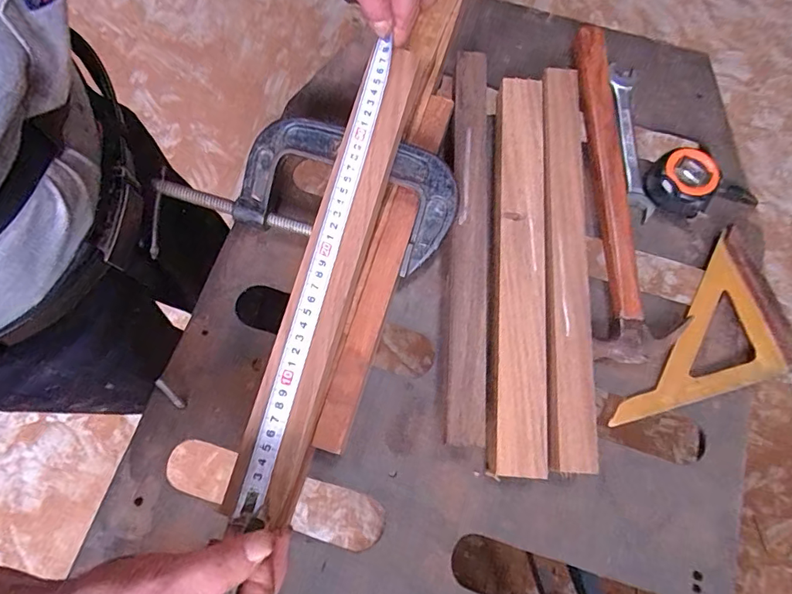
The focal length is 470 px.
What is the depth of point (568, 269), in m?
0.41
